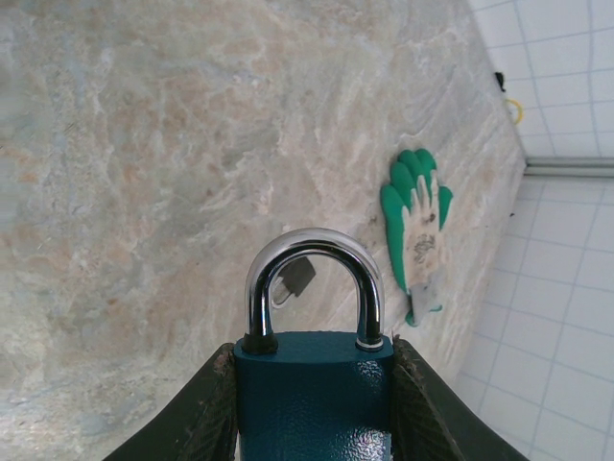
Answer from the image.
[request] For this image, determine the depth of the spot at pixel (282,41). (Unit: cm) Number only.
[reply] 29.0
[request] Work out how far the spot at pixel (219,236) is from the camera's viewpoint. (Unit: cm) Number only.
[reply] 27.6
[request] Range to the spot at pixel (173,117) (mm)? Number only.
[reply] 240
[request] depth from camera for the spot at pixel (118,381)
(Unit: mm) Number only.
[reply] 239
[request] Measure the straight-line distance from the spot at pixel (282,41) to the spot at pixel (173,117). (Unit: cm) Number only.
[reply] 11.1
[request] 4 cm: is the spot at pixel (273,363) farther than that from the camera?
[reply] yes
